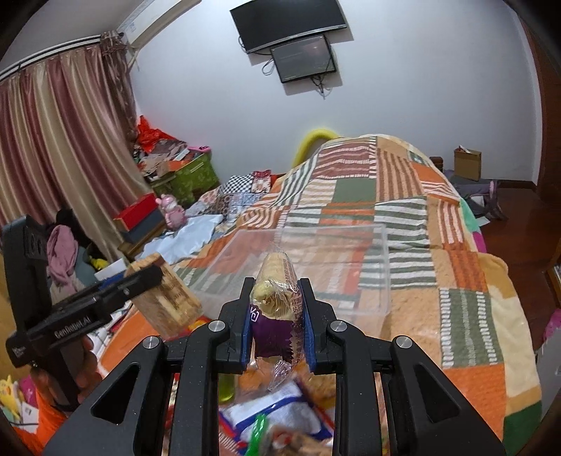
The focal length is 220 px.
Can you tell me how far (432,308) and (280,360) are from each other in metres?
0.245

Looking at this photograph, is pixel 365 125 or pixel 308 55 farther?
pixel 365 125

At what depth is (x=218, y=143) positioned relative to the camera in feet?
5.793

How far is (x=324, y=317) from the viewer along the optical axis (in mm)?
85

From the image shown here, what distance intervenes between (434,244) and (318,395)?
0.352 meters

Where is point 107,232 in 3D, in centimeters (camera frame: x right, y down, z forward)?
(-134.3, -0.3, 136.7)

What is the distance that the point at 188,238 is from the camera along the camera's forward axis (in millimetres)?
909

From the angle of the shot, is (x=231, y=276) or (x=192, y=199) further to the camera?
(x=192, y=199)

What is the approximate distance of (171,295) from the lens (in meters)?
0.169

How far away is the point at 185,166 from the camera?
1.578 metres

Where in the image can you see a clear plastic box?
(308,266)

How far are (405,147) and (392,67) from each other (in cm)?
89.9

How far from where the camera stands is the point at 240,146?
5.681 feet

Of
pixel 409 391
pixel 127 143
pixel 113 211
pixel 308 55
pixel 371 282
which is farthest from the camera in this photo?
pixel 127 143

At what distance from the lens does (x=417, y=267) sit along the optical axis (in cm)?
28.3

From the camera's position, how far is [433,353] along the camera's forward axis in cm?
16.8

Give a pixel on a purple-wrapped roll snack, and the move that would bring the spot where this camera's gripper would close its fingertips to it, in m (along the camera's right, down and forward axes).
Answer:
(275, 294), offset (0.000, -0.009, -0.037)

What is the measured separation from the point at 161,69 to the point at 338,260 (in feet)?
7.229

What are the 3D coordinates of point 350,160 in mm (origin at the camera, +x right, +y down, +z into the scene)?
(229, -217, 599)
